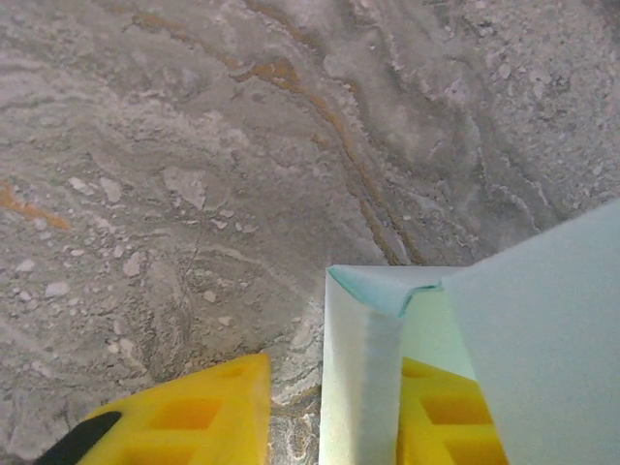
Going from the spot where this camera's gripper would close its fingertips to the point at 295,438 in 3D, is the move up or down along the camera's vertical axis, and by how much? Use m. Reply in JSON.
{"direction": "down", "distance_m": 0.018}

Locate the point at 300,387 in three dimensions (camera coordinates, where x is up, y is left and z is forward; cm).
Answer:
(-4.0, 0.4, 9.7)

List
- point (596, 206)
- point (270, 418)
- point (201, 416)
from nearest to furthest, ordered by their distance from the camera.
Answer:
point (201, 416) → point (270, 418) → point (596, 206)

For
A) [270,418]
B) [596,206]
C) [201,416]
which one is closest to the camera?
[201,416]

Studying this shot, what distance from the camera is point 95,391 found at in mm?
84

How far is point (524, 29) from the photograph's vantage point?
10.8 centimetres

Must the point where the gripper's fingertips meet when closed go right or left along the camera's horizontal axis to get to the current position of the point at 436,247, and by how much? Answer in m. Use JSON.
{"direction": "right", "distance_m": 0.032}

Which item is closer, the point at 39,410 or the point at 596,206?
the point at 39,410

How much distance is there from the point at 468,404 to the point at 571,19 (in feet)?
0.378

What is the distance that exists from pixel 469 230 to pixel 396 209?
0.078 feet

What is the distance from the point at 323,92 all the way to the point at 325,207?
28mm

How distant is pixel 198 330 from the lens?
0.292 feet

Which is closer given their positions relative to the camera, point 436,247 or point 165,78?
point 165,78

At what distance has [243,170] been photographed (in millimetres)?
89

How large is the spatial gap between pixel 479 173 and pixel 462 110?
18 mm

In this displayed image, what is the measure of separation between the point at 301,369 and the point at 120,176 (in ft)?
0.206

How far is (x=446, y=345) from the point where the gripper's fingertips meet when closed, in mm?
39

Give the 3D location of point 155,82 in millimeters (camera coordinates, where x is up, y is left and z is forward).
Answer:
(33, 35, 83)

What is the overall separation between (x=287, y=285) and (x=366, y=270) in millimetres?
21

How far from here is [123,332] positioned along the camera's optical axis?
85 millimetres

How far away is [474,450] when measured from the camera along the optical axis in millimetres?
57

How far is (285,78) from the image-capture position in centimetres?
9.0

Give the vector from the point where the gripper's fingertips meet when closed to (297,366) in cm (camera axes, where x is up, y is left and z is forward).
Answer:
(0.1, 0.6, 0.4)

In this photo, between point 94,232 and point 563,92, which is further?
point 563,92

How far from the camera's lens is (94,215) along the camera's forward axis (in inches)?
3.20

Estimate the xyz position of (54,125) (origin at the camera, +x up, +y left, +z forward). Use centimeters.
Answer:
(2.2, 5.4, 7.8)

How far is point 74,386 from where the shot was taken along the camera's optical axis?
8.3cm
